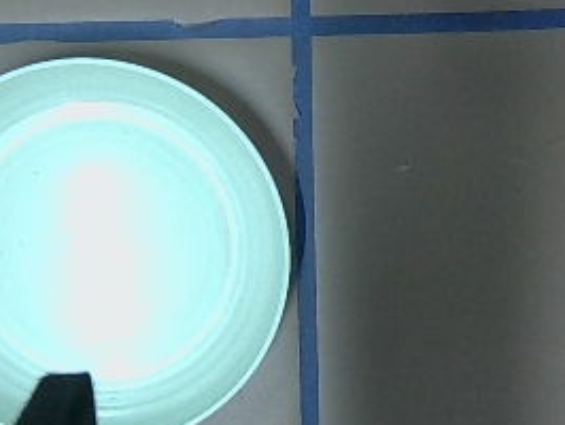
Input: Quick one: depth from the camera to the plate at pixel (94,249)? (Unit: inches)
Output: 20.1
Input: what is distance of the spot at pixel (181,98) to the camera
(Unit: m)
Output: 0.485
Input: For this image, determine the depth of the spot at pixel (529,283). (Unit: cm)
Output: 51.5
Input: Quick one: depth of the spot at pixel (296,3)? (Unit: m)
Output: 0.488
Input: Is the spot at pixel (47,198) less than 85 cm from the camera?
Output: Yep.
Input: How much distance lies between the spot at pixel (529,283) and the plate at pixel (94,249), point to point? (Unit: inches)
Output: 8.8
